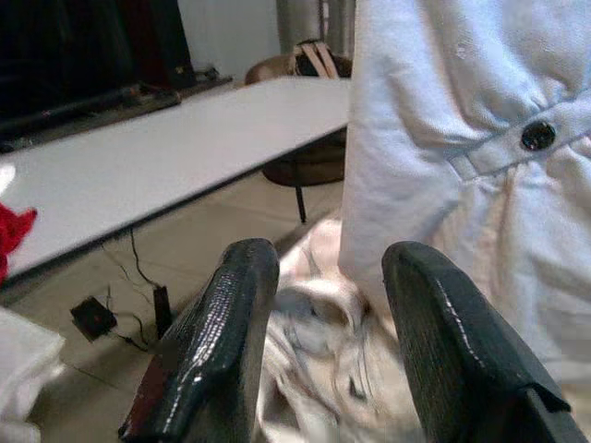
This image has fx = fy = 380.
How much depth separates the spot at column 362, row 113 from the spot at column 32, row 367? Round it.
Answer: approximately 11 inches
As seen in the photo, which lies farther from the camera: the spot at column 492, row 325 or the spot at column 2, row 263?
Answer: the spot at column 2, row 263
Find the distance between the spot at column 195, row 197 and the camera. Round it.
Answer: approximately 27 inches
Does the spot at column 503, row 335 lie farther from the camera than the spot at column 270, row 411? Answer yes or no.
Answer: no
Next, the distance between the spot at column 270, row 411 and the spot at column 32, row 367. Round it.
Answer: approximately 17 inches
